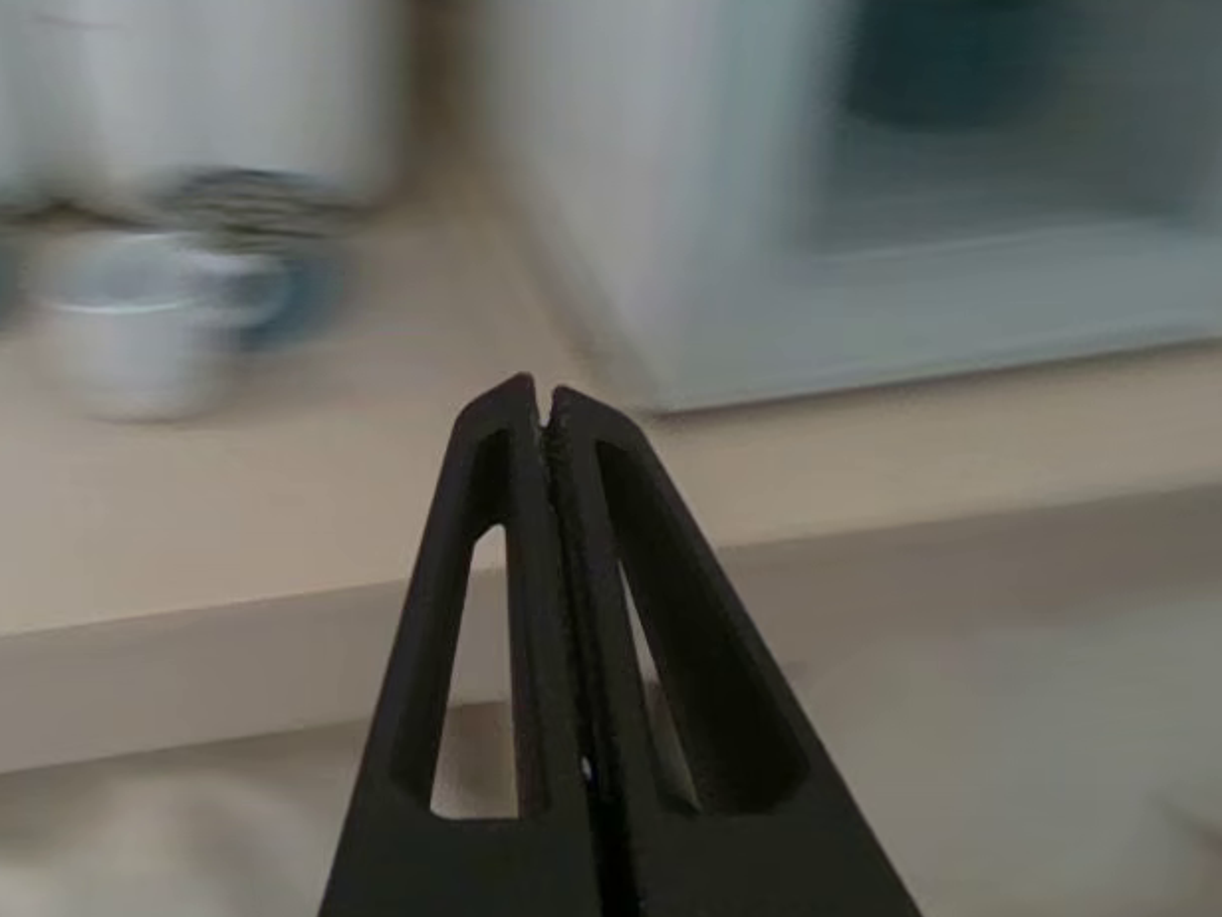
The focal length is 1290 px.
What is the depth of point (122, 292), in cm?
64.9
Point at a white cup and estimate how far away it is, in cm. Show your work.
Location: (153, 300)
Opposite edges: (164, 233), (164, 419)
Span in pixels = 419 − 233 = 186 px
True span ≈ 9.3 cm
Distance = focal length × true span / span in pixels = 1290 × 9.3 / 186 = 64.5 cm
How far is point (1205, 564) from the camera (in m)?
0.687
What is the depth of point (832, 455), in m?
0.644
